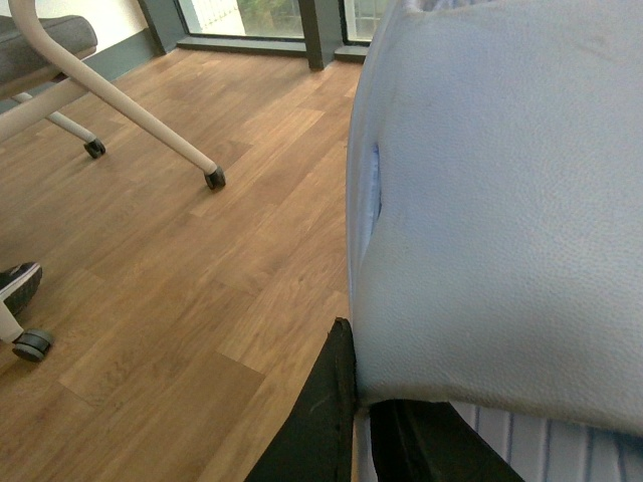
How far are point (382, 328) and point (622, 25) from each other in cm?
7.7

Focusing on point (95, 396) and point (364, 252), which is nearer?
point (364, 252)

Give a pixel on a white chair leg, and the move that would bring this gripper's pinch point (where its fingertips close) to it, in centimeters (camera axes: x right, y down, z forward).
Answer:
[122,105], offset (-36.1, -27.1, 60.3)

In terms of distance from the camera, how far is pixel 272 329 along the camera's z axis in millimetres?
676

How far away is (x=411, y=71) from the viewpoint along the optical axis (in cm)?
9.4

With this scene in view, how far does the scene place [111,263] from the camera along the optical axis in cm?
87.5

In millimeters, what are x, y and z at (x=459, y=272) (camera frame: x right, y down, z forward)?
(23, 4, 66)

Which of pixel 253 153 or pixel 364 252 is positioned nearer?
pixel 364 252

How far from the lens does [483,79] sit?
82 mm

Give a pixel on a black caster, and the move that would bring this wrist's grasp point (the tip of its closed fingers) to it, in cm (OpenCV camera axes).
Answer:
(213, 180), offset (-26.7, -18.2, 86.0)

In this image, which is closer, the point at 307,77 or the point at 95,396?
the point at 95,396

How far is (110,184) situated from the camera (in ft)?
3.618

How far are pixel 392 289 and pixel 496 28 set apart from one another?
65 mm

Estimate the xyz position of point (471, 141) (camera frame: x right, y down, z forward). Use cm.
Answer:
(2.8, -2.0, 7.5)

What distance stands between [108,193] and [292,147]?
513mm

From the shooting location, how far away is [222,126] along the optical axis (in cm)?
123.1

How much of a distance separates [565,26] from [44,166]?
1481mm

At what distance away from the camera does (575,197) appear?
63 mm

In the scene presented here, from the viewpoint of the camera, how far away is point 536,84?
0.076 meters
